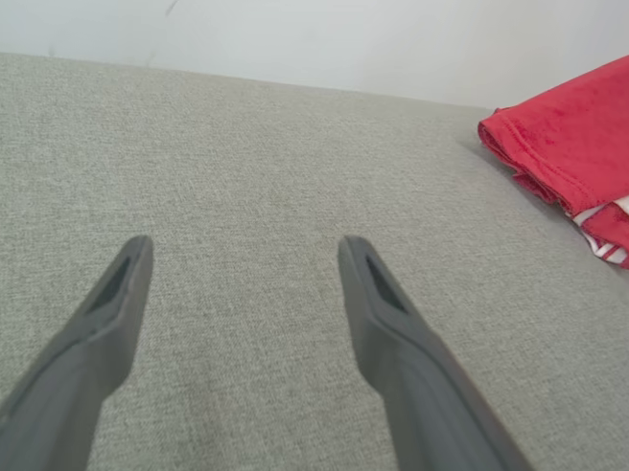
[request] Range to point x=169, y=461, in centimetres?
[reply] 13.6 centimetres
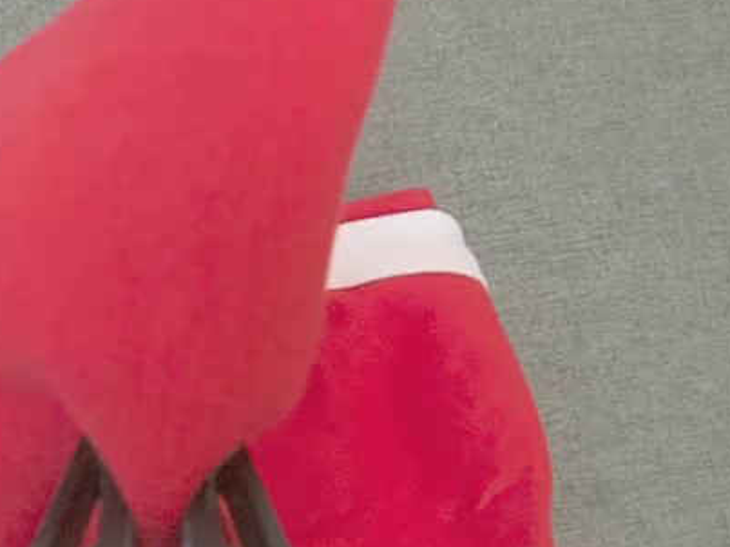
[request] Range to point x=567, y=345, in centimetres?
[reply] 27.3 centimetres
